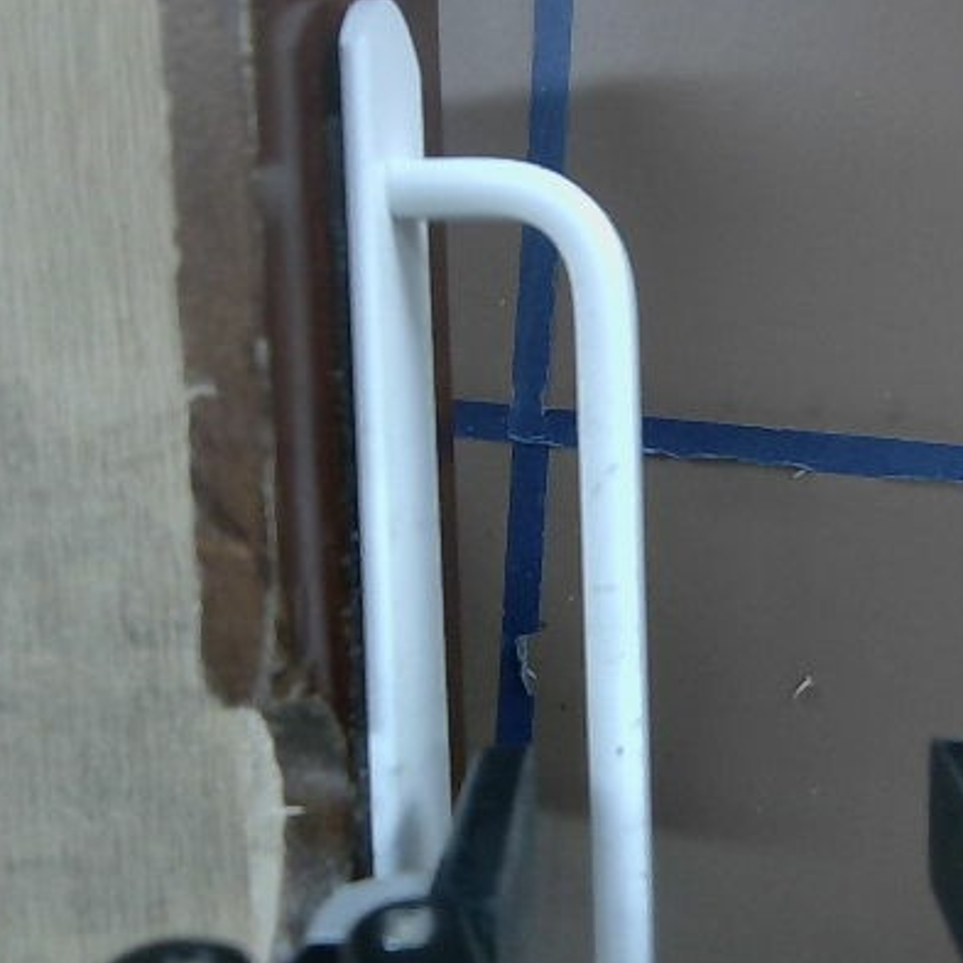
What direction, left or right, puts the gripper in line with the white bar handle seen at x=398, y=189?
left

